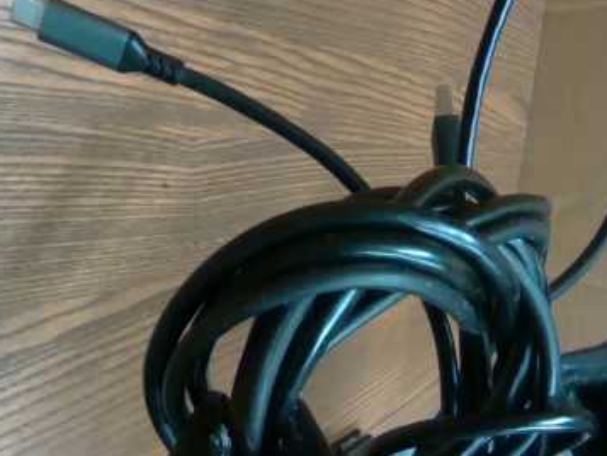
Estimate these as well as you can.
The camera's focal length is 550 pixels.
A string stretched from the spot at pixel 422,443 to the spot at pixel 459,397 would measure 15 mm.
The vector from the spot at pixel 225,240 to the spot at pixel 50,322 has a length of 131 mm.
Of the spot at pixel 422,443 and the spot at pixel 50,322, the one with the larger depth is the spot at pixel 50,322.
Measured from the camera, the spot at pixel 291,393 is 91 mm away.
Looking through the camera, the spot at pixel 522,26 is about 757 mm away.
